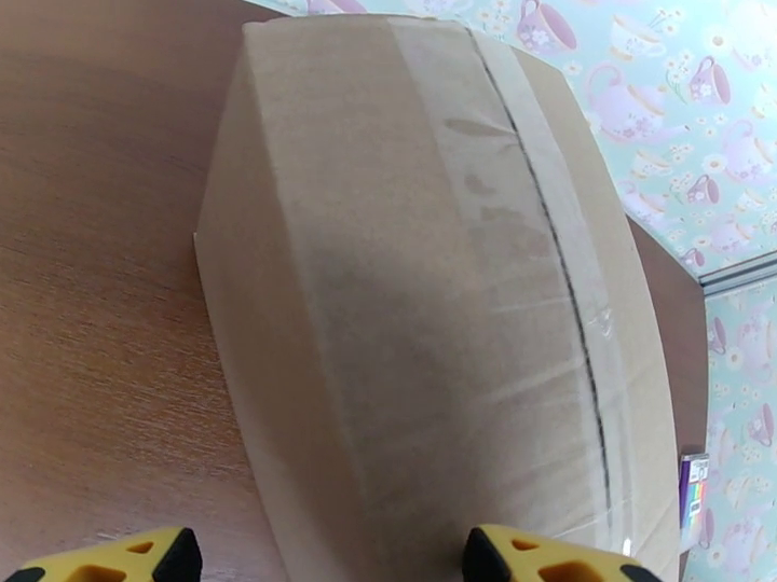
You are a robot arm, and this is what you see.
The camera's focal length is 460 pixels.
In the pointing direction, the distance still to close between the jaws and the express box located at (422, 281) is 4 cm.
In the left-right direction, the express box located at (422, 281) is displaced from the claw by 2 cm to the right.
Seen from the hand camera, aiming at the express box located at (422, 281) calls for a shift up.
